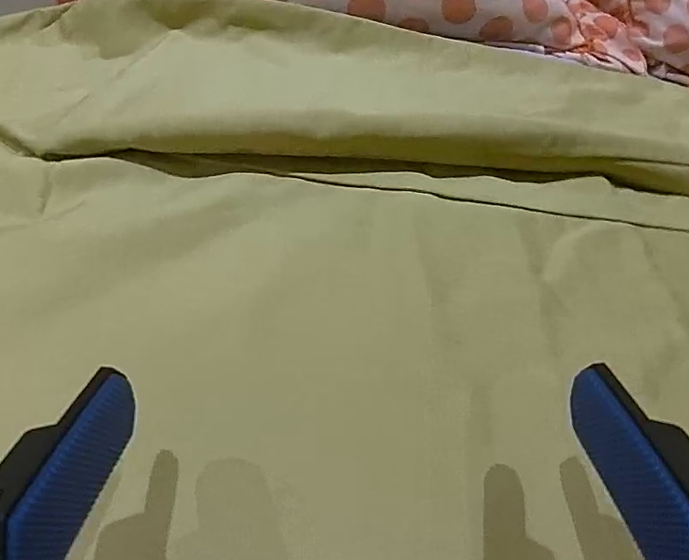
- How far is the point at (264, 191) from me, looking through this camera?
- around 22.3 cm
- From the camera, how far is the point at (226, 201)?
- around 21.5 cm
- Now determine: the point at (601, 107) or the point at (545, 300), which is farther from the camera?
- the point at (601, 107)
- Verify: the pants at (323, 285) has smaller depth from the camera than the point at (464, 127).
- yep
- Estimate depth: the point at (307, 552).
- around 11.6 cm
